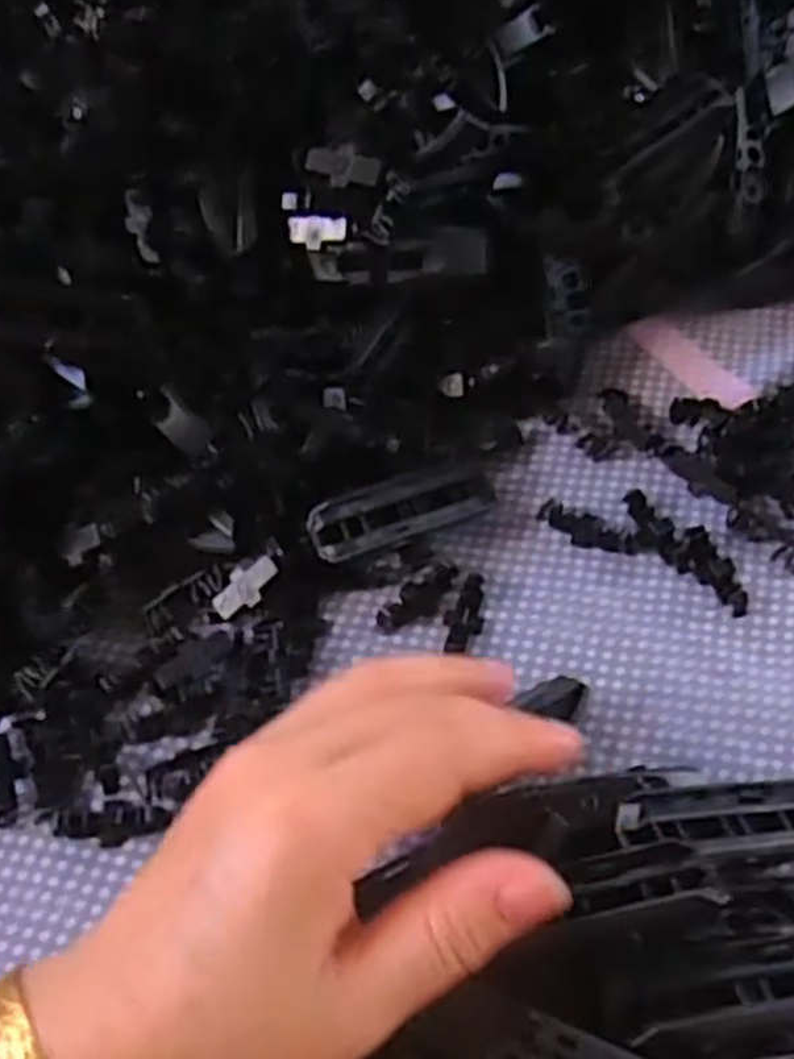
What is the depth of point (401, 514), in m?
0.329
